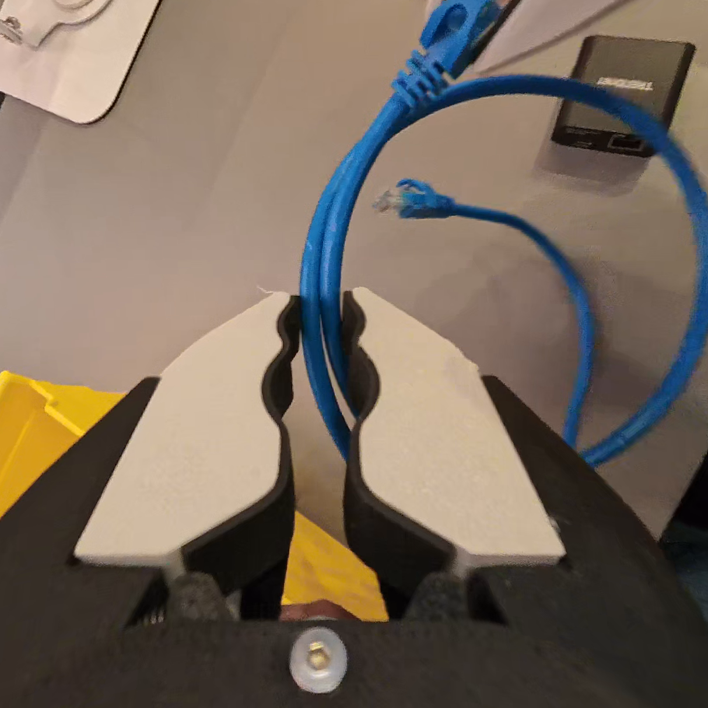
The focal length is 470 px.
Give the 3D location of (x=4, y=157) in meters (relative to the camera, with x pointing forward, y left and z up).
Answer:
(0.381, 0.308, 0.172)

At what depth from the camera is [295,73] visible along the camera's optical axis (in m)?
0.32

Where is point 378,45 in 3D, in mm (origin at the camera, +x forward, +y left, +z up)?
(302, -14, 203)

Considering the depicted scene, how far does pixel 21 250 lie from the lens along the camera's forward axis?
0.37 m

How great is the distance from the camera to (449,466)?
0.253 ft

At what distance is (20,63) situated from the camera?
1.239 feet

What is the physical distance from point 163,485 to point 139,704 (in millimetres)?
30

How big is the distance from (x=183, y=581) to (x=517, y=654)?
0.04 meters

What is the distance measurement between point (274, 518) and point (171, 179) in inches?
13.03

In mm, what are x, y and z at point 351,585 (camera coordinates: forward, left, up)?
(230, 3, -110)

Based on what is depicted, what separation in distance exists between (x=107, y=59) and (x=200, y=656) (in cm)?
44.6

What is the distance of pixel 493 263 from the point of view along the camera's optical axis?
0.28m

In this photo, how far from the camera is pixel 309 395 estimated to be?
299 millimetres

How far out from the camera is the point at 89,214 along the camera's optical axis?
35.4cm

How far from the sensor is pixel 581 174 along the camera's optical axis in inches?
10.55

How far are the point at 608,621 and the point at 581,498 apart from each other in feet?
0.06

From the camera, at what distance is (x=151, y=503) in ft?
0.23
